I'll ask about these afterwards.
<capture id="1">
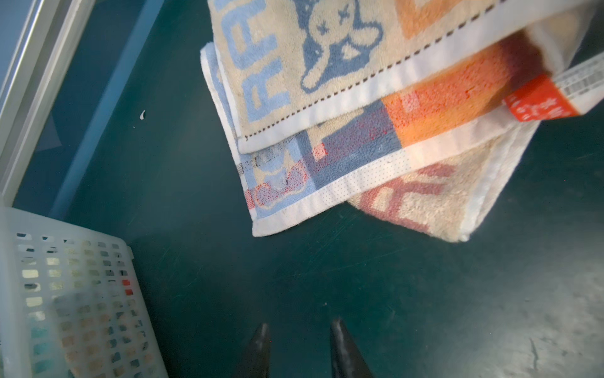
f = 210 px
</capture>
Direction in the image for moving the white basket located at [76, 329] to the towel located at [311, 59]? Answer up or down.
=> up
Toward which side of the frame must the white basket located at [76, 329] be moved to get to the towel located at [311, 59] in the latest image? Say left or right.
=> right
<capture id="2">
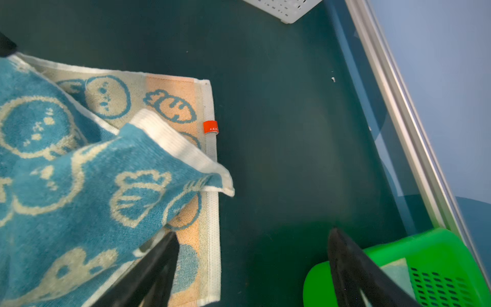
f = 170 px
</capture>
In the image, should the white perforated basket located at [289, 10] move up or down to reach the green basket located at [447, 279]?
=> down
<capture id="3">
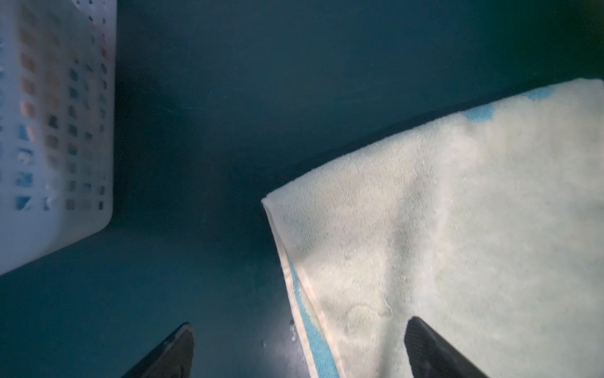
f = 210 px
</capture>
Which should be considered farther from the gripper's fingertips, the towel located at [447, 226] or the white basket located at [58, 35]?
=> white basket
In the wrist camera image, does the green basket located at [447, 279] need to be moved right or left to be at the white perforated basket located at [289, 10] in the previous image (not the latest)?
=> left
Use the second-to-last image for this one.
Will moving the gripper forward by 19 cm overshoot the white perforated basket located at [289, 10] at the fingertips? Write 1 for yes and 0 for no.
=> 0
